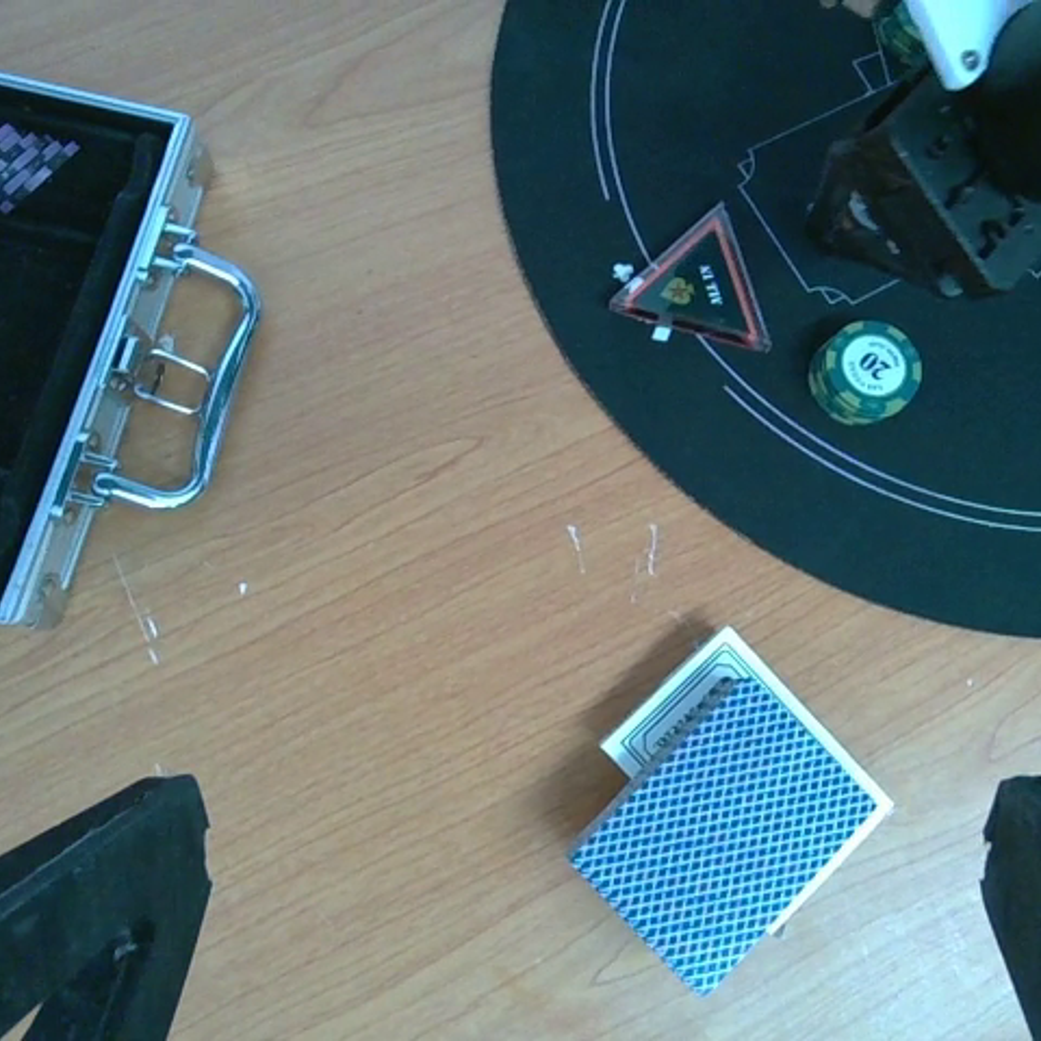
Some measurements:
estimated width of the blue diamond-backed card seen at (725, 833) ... 0.09 metres
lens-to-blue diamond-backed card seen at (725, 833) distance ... 0.28 metres
